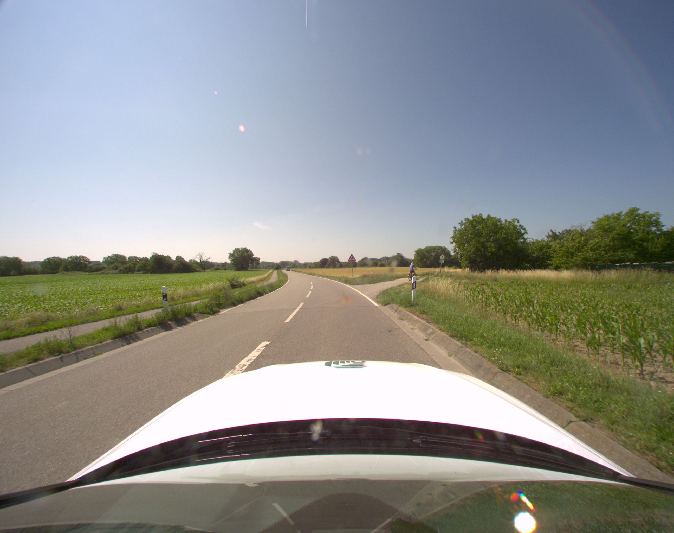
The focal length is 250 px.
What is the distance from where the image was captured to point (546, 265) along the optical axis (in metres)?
39.1

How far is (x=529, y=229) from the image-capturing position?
46.0 metres

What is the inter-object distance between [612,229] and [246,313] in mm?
51952

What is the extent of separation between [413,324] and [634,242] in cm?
4946

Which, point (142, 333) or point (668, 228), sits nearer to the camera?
point (142, 333)

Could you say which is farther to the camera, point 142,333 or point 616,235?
point 616,235

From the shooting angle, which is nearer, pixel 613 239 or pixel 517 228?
pixel 613 239

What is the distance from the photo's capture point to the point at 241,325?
7.23 meters

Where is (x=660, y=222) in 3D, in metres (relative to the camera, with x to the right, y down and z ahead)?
(44.46, -5.86, 35.21)

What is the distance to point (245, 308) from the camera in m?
11.0

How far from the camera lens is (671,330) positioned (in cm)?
553

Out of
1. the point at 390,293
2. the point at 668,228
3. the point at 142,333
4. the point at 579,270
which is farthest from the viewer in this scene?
the point at 668,228

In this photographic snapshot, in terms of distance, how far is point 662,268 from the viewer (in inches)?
860

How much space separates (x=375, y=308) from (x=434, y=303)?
2.04m

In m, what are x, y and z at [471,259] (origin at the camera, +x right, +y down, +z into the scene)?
(22.46, -0.97, 43.54)

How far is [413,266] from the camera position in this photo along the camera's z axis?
78.0ft

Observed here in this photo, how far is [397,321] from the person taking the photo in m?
6.92

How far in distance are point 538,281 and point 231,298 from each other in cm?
2443

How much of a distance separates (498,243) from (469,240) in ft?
14.7

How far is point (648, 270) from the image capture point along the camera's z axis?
2097 cm

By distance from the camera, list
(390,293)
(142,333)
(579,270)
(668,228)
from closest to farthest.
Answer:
(142,333), (390,293), (579,270), (668,228)

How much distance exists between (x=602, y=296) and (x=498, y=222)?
33271 mm

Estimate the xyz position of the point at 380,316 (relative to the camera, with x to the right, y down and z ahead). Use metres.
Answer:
(1.17, 1.54, 7.62)
